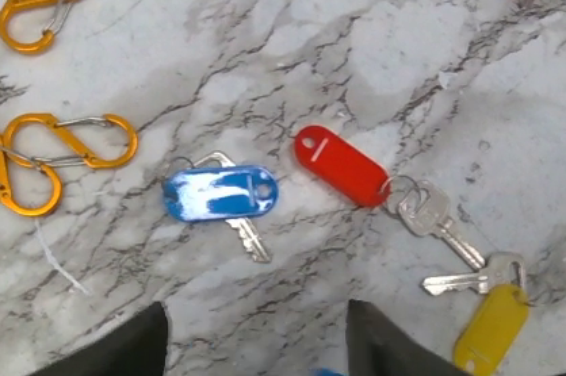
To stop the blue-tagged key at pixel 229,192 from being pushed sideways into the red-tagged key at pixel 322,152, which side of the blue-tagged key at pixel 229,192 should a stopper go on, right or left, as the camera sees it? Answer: Right.
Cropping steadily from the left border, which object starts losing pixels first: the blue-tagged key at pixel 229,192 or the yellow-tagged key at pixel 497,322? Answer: The blue-tagged key.
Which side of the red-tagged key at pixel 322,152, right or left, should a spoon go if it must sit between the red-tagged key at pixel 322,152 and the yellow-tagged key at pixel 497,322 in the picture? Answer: Right.
